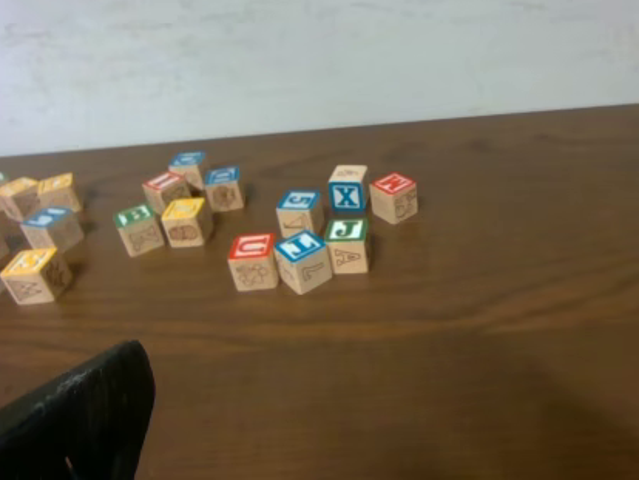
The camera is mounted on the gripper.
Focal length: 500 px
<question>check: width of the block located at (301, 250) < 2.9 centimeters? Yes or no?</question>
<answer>No.</answer>
